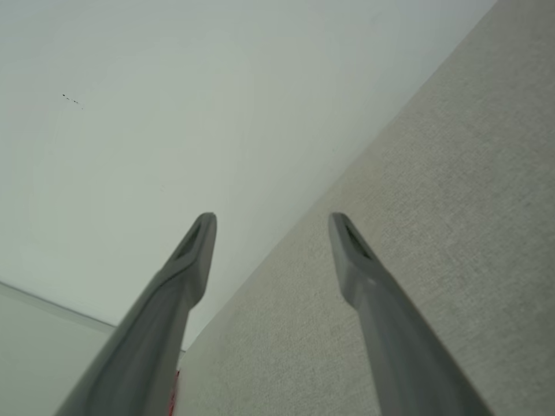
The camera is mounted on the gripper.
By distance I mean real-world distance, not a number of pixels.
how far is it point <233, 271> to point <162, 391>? About 80.0 cm
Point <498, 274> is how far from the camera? About 17.5 cm
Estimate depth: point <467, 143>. About 24.6 cm
